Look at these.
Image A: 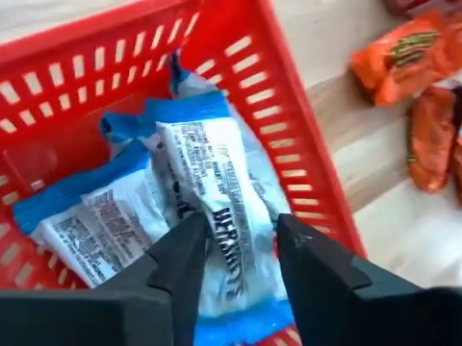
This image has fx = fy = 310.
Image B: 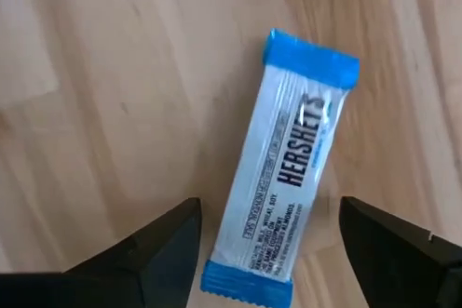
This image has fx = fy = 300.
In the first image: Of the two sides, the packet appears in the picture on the left.
